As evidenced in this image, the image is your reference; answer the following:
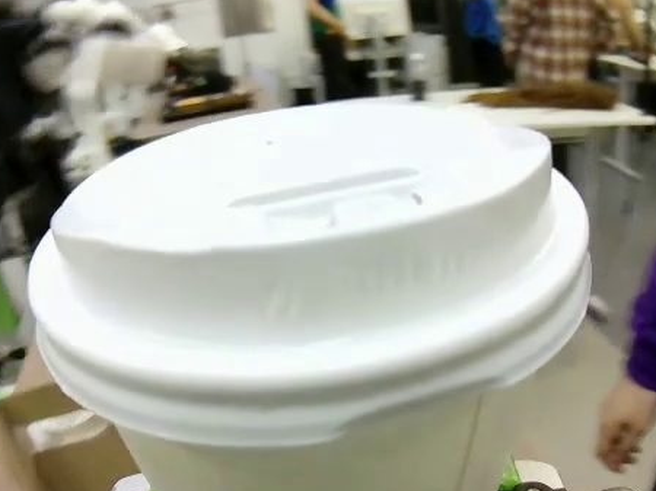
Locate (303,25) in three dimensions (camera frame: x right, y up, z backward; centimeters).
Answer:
(-27.5, 273.4, -621.6)

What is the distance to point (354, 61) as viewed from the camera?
502.9 cm

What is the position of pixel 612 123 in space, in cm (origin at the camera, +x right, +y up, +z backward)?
(98.9, 43.9, -163.7)

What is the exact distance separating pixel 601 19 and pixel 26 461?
2.671m

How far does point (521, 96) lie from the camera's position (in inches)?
74.05

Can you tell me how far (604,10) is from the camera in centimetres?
213.1

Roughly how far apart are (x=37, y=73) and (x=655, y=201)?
3826mm

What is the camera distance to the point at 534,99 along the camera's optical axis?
186.2 cm

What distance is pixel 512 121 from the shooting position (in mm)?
1667

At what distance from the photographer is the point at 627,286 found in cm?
229.8

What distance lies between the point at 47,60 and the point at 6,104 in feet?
0.104

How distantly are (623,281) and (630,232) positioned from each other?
25.44 inches

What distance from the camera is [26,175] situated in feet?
0.962

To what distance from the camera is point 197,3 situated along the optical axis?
579.4 cm

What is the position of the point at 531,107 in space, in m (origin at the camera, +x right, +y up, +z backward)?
(0.754, 0.521, -1.837)

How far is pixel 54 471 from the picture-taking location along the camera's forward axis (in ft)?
1.026
